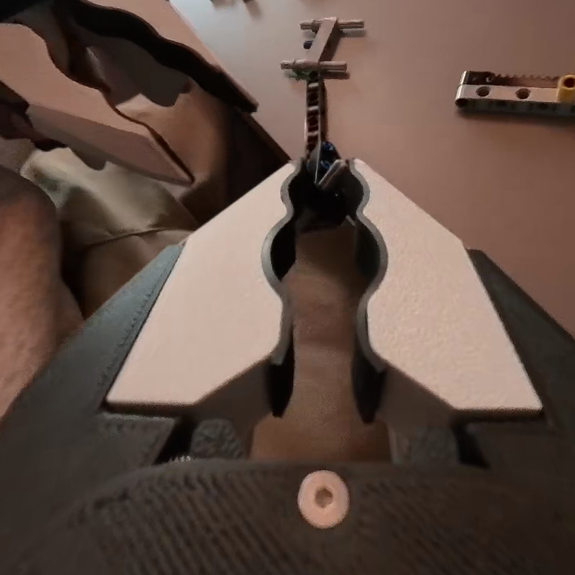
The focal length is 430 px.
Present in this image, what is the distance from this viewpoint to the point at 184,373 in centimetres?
7.4

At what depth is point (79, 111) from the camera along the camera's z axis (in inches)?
6.44

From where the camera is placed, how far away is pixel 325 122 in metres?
0.201

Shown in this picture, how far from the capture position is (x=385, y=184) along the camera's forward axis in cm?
11.2

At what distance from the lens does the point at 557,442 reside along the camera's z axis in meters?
0.062

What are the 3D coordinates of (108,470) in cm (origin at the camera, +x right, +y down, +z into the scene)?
(-2.2, 2.2, 6.5)

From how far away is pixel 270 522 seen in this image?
55 millimetres

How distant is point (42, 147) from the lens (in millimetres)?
243

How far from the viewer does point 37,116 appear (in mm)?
162

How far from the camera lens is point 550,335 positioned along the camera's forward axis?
7.4cm
